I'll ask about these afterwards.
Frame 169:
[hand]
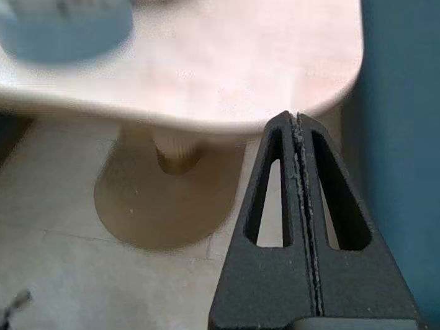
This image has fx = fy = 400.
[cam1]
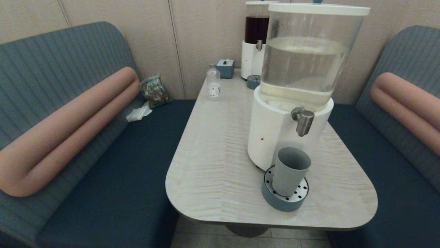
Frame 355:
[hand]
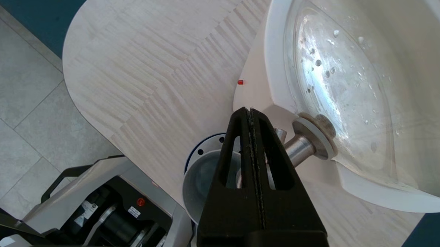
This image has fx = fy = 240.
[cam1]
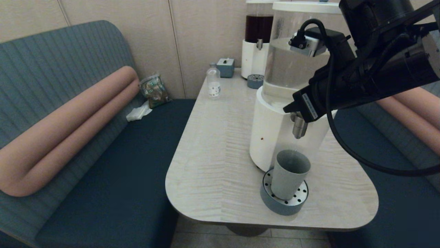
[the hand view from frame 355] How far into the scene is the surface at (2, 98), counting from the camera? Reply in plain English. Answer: The surface at (2, 98) appears at a camera distance of 114.4 cm.
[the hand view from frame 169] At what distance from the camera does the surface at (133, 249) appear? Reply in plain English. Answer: The distance between the lens and the surface at (133, 249) is 101.0 cm.
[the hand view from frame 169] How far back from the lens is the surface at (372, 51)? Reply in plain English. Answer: Along the camera's viewing axis, the surface at (372, 51) is 84.6 cm out.
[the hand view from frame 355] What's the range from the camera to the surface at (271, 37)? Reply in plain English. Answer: Looking through the camera, the surface at (271, 37) is about 15.9 cm away.
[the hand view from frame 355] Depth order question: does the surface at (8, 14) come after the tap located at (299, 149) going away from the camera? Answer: Yes
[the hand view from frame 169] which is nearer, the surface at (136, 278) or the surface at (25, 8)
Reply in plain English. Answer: From the camera's viewpoint, the closer of the surface at (136, 278) and the surface at (25, 8) is the surface at (25, 8).
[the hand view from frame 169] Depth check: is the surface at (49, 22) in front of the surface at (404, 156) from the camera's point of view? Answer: Yes
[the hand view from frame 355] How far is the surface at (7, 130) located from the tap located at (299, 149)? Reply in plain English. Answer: The vector from the surface at (7, 130) to the tap located at (299, 149) has a length of 142.9 cm.
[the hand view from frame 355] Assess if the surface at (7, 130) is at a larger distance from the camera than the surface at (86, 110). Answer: Yes
